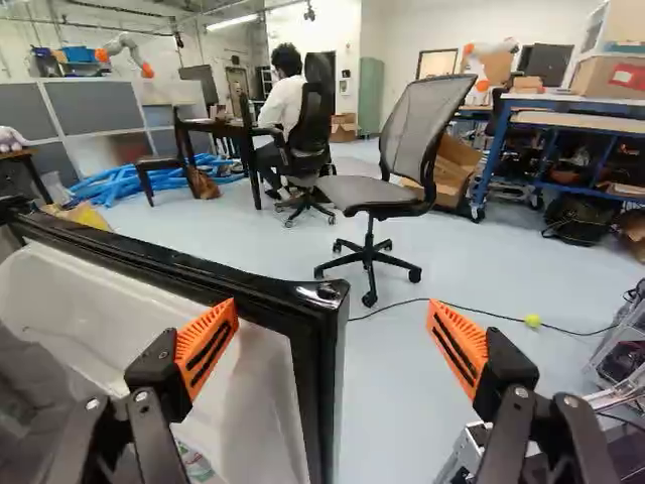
Distance of pixel (x=382, y=49) from the lens? Give it in m. Answer: 6.24m
From the camera, how far is pixel (x=221, y=232)? Give it in m. Answer: 2.01m
Which has more distance from the camera: pixel (x=294, y=232) or pixel (x=457, y=321)? Answer: Pixel (x=294, y=232)
Order pixel (x=368, y=459) and pixel (x=128, y=143) by distance to the camera: which is closest? Answer: Pixel (x=368, y=459)
Check whether the distance from the camera to pixel (x=388, y=368) exceeds 2m. (yes/no) Answer: No
distance pixel (x=294, y=232) and pixel (x=457, y=321)
Give it in m. Answer: 1.92m
